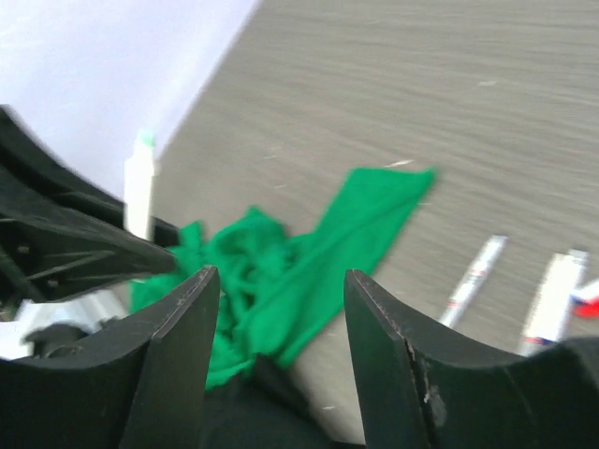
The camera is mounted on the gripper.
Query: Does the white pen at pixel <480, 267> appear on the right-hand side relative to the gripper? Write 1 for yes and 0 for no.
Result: 1
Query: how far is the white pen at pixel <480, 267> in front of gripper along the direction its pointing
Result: 12.5 centimetres
